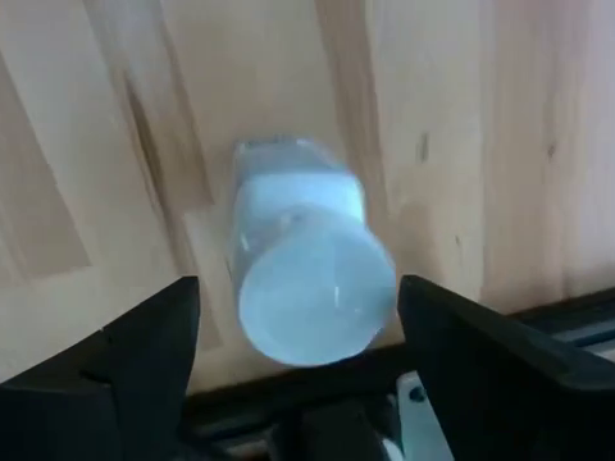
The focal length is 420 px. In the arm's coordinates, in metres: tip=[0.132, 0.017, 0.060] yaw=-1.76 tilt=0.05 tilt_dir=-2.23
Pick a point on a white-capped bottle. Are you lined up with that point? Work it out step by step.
White-capped bottle: at (310, 288)
Going straight down, the gripper lands at: (310, 303)
Gap right in the image ≈ -0.002 m
Gap up in the image ≈ 0.012 m
Image right, in the arm's axes = (cos(yaw), sin(yaw)) = (cos(-1.76), sin(-1.76)) = (-0.188, -0.982)
Image up, in the arm's axes = (-sin(yaw), cos(yaw)) = (0.982, -0.188)
Move = gap right × image right + gap up × image up = -0.002 × (-0.188, -0.982) + 0.012 × (0.982, -0.188) = (0.012, 0.000) m
New position = tip + move = (0.132, 0.017) + (0.012, 0.000) = (0.144, 0.017) m
Distance to move = √(0.012² + 0.000²) = 0.012 m
Lined up (within 0.02 m)? 0.012 < 0.02, so yes
